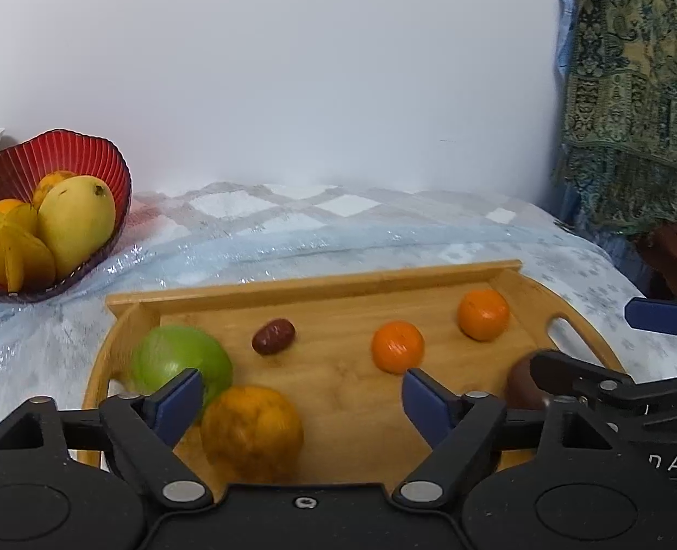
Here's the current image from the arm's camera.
- the bowl at (8,178) camera range (mm): 348
- camera depth of the surface at (198,54) (mm): 466
- more distant of the surface at (101,236) / the surface at (494,206): surface at (494,206)
- camera depth of the surface at (431,224) (mm): 470
- the surface at (299,170) observed depth (mm): 603
- the surface at (142,7) z-depth (mm): 405
- the surface at (387,217) observed depth (mm): 503
- measured distance the surface at (101,236) to the surface at (431,224) (mm): 358
